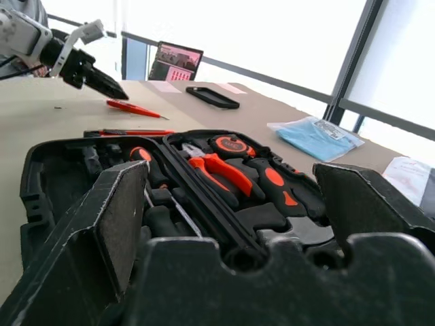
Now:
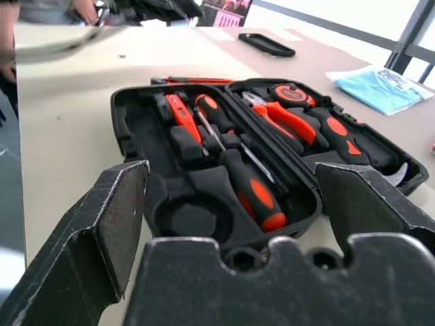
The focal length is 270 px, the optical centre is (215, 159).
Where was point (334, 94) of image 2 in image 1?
[274, 144]
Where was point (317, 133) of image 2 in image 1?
[253, 184]
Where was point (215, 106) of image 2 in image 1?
[150, 159]
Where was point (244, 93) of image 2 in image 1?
[183, 145]
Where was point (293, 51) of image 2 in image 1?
[238, 104]
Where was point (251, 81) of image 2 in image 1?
[192, 133]
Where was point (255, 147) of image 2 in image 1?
[187, 203]
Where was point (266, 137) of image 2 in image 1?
[200, 191]
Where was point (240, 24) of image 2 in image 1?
[190, 79]
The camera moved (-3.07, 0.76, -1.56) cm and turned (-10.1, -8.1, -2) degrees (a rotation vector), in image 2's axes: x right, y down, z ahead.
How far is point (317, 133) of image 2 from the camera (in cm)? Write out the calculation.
In image 1: (253, 184)
Lens distortion: small
Corrected for the turn = (253, 184) rotated by (10.1, 8.1, 2) degrees = (293, 138)
Parallax in x = 293 - 317 = -24 px
Pixels from centre = 293 - 215 = 78 px
Depth = (focal length * move right - pixels from centre * move ahead) / parallax = (270 * (-3.07) - 78 * (-1.56)) / (-24) = (-828.9 - (-121.68)) / (-24) = -707.22 / (-24) = 29.5 cm
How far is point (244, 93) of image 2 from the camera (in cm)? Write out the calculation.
In image 1: (183, 145)
Lens distortion: small
Corrected for the turn = (183, 145) rotated by (10.1, 8.1, 2) degrees = (222, 96)
Parallax in x = 222 - 244 = -22 px
Pixels from centre = 222 - 215 = 7 px
Depth = (focal length * move right - pixels from centre * move ahead) / parallax = (270 * (-3.07) - 7 * (-1.56)) / (-22) = (-828.9 - (-10.92)) / (-22) = -817.98 / (-22) = 37.2 cm
